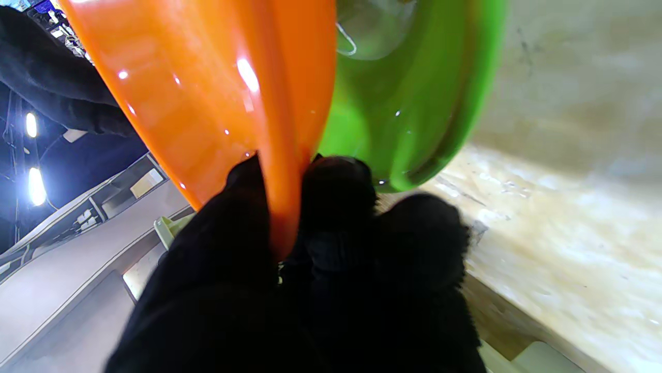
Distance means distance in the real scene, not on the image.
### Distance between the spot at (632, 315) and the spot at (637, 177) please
88 millimeters

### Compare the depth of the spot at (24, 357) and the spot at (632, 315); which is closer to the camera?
the spot at (632, 315)

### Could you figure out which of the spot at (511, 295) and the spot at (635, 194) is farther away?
the spot at (511, 295)

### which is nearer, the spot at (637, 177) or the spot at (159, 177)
the spot at (637, 177)

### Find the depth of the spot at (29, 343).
699 millimeters

